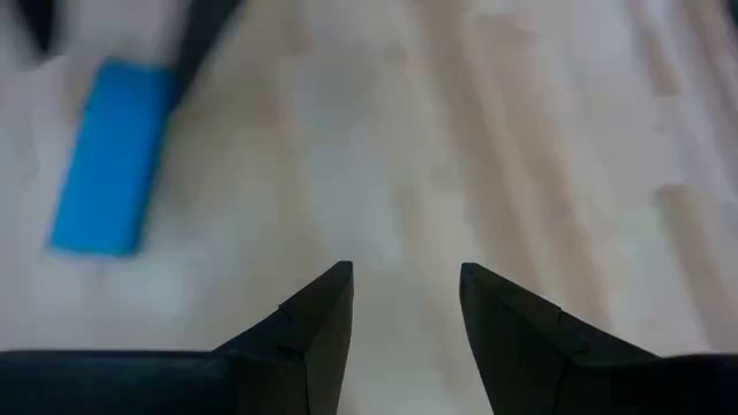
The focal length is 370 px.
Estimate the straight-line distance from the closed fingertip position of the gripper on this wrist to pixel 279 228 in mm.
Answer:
79

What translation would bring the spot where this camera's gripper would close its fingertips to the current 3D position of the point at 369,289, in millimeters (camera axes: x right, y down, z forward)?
(-11, 19, 69)

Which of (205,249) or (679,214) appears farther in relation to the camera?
(679,214)

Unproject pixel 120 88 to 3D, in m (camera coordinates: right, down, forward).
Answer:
(-0.095, -0.046, 0.139)

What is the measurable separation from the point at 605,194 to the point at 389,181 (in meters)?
0.172

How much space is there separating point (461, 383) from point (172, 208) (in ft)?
0.523

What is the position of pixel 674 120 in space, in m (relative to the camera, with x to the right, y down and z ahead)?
(0.263, -0.079, 0.322)

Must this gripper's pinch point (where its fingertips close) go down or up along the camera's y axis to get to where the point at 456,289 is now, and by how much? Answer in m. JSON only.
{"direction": "down", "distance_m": 0.023}

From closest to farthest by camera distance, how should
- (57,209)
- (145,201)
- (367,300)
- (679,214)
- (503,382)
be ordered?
(503,382), (57,209), (145,201), (367,300), (679,214)

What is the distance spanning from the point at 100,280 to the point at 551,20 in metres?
0.326

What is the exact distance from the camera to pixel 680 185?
305 millimetres

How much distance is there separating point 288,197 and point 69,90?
0.311 ft

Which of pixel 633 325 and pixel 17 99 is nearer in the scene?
pixel 17 99

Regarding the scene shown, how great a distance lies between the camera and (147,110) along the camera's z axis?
14.1 centimetres

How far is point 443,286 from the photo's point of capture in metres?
0.196

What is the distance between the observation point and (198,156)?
16.1 cm

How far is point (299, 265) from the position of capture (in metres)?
0.168

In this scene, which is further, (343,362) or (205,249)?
(205,249)

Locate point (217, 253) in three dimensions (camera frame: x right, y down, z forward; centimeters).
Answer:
(-6.5, 1.8, 15.6)

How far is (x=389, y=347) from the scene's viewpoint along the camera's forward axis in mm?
177

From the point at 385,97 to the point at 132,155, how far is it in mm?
126

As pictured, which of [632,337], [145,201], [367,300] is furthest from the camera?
[632,337]

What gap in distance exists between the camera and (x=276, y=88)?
0.594 feet

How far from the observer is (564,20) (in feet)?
0.944

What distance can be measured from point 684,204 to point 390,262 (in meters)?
0.273

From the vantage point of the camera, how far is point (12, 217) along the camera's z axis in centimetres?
13.1

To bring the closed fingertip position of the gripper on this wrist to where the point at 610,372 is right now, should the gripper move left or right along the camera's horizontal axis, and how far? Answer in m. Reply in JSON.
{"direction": "right", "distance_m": 0.020}
